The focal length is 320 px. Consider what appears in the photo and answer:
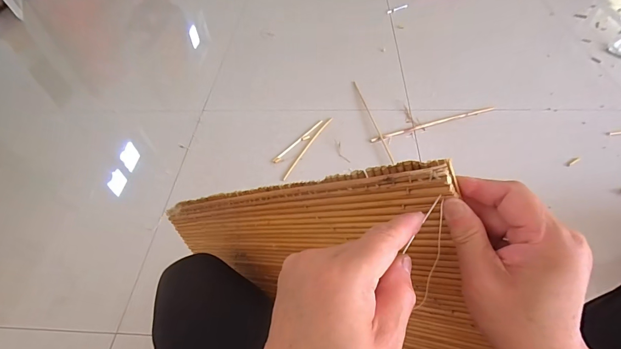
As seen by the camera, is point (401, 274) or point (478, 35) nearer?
point (401, 274)

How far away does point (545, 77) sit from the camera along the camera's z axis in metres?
1.24

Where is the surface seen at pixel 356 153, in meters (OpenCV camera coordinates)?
(0.152, -0.068, 1.057)

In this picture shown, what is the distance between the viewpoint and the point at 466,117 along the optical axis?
1.13 metres

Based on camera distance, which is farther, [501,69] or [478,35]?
[478,35]

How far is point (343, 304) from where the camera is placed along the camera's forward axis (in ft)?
0.52

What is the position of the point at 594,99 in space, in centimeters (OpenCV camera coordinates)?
(103.2, -27.2, 116.1)

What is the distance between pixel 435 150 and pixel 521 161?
0.27 metres

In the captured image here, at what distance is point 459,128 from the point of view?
1.11 meters

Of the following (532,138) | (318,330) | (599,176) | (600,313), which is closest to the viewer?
(318,330)

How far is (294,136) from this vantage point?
3.652 feet

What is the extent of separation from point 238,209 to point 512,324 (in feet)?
0.96

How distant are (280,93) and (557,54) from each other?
1.14m

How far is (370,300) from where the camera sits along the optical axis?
6.40 inches

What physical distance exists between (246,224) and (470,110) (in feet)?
3.37

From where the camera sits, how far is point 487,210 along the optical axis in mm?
214

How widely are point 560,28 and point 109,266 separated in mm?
1959

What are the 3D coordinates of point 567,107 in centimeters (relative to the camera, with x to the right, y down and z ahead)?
(91.2, -23.6, 113.3)

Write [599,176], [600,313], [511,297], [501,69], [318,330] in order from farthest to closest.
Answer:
[501,69] > [599,176] > [600,313] > [511,297] > [318,330]

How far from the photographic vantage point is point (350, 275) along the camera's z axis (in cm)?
16.4

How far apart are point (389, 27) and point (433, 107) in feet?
1.84

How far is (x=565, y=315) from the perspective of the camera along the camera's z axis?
0.576 ft
